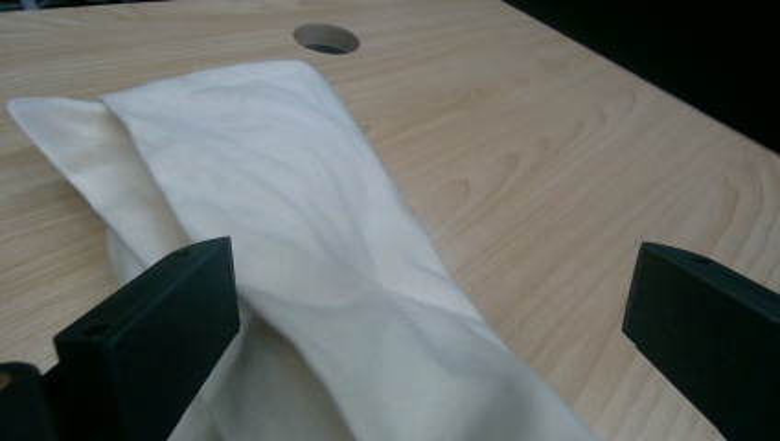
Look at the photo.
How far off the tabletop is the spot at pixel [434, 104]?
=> It's 0 millimetres up.
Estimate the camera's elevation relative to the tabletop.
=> It's 138 millimetres up.
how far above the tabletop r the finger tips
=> The tips are 52 millimetres up.
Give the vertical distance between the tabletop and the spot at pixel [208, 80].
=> It's 41 millimetres up.
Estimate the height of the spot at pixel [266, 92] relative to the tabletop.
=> It's 42 millimetres up.
